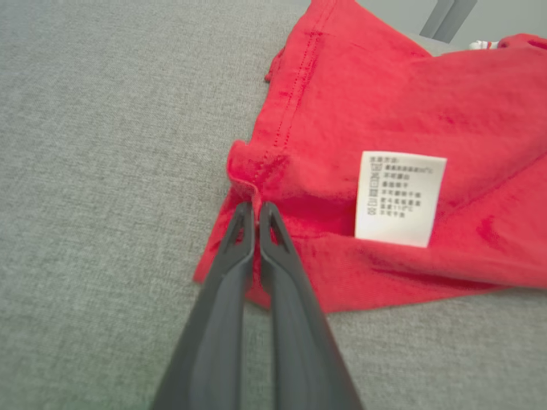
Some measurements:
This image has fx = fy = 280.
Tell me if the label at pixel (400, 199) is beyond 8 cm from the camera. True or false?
true

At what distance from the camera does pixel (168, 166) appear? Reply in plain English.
12 cm, roughly.

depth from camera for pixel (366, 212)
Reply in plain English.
About 10 cm from the camera.

